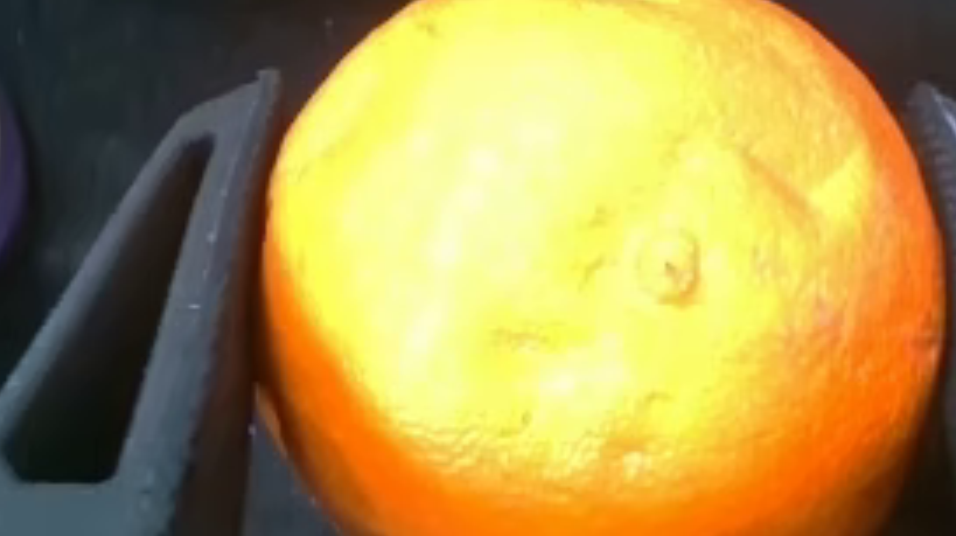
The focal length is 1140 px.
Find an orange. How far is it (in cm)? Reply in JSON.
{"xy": [607, 282], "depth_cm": 9.6}
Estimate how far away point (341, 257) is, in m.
0.102
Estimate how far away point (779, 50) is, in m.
0.109
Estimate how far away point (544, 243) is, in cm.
9.6
